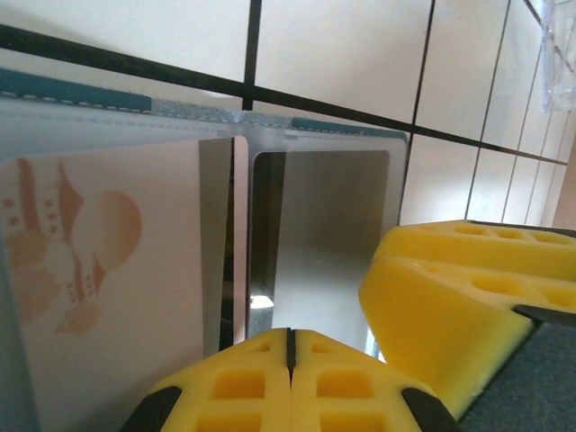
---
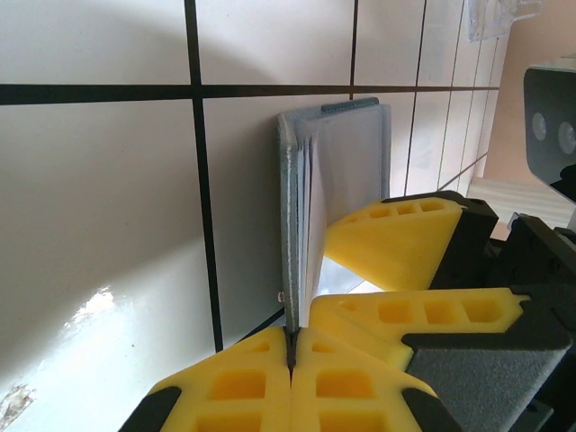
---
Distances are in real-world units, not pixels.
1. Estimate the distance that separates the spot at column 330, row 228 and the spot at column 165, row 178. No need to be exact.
9 cm.
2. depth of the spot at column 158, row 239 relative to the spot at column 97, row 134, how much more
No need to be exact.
2 cm.
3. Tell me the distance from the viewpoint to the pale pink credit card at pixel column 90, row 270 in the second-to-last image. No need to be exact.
7 cm.
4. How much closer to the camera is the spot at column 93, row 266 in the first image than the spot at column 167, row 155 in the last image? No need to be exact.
4 cm.
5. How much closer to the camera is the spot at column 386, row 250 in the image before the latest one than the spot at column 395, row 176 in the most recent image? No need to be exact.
14 cm.
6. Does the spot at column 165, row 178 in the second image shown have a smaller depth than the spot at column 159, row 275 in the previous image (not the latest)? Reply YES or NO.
NO.
